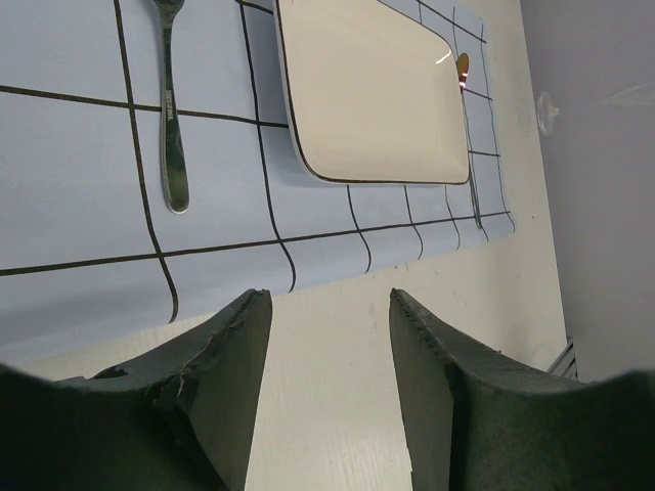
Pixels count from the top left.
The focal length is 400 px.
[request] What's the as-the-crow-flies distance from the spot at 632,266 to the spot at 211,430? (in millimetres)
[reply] That's roughly 830 millimetres.
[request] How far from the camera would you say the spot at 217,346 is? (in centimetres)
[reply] Roughly 9.0 centimetres.
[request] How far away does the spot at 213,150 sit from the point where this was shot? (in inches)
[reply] Approximately 9.5 inches.
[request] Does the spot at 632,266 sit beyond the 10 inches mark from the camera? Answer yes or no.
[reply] Yes
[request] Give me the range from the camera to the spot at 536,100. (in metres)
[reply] Roughly 0.745 metres from the viewpoint.
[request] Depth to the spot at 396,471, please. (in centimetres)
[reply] I'd say 34.5 centimetres.
